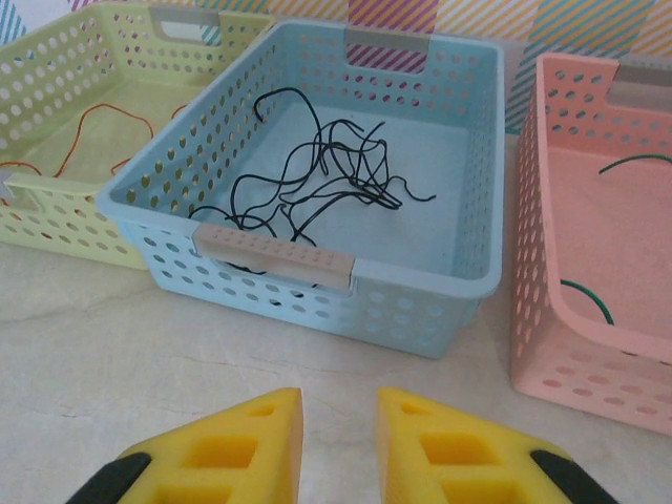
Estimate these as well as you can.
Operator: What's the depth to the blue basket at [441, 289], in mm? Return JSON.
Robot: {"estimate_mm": 179}
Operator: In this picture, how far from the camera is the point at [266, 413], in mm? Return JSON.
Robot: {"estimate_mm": 79}
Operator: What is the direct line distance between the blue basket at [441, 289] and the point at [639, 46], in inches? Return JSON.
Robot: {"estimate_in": 14.0}
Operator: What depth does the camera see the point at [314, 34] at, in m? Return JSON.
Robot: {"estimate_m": 0.394}
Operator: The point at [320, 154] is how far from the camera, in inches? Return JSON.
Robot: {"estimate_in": 14.3}
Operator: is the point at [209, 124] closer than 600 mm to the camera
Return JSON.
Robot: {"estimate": true}
